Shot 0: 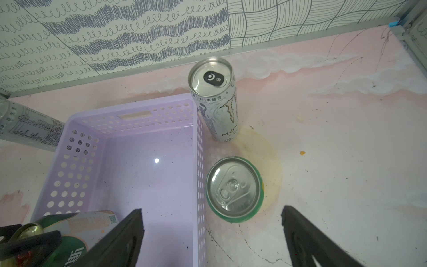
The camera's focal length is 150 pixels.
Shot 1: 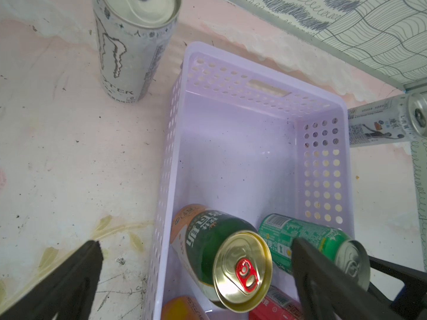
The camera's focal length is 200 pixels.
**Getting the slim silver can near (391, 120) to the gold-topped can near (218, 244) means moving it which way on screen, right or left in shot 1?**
left

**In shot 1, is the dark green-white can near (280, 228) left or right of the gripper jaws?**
right

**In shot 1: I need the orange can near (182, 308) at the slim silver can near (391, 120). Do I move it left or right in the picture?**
right

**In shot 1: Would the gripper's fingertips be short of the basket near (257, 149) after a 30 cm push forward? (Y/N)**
N

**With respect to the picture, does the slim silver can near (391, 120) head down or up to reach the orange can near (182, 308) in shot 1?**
down

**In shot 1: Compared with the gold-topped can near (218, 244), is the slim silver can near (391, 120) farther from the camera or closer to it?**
farther

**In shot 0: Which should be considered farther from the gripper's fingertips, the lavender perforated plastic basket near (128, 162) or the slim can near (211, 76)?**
the lavender perforated plastic basket

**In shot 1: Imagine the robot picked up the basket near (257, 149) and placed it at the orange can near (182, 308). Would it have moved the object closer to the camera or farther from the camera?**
closer

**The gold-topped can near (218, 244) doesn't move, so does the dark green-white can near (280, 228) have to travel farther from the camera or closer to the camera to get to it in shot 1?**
closer

